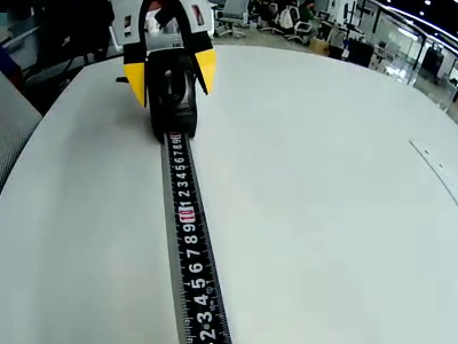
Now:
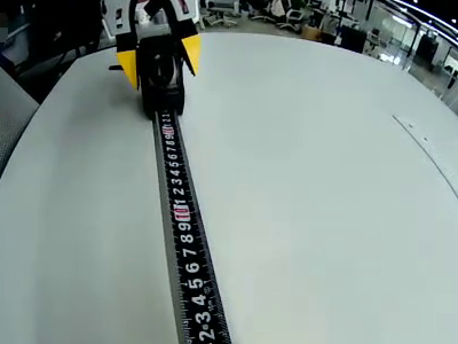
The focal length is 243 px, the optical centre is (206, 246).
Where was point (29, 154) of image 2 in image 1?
[31, 168]
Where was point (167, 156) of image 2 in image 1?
[177, 182]
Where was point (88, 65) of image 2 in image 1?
[95, 75]
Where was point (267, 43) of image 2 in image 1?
[277, 56]
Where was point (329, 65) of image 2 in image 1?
[337, 81]
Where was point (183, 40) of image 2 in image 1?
[197, 55]
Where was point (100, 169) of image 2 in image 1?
[105, 191]
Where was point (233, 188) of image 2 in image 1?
[246, 219]
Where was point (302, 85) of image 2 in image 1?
[315, 103]
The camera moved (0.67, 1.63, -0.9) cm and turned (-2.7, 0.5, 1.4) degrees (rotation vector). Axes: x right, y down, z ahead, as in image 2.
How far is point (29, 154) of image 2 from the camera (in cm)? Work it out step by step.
Match in image 1: (31, 168)
Lens distortion: too large to triangulate
Depth ≈ 22.1 cm
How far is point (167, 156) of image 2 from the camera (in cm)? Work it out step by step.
Match in image 1: (177, 182)
Lens distortion: too large to triangulate
Depth ≈ 18.7 cm
